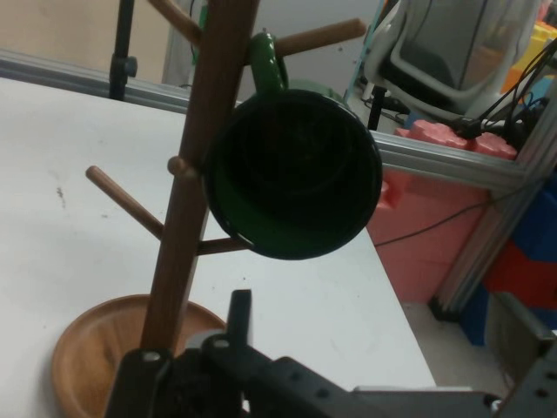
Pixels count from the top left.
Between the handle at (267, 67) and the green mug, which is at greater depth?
The green mug

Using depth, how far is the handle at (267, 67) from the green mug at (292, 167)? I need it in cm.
10.7 centimetres

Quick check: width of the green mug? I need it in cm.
8.8 centimetres

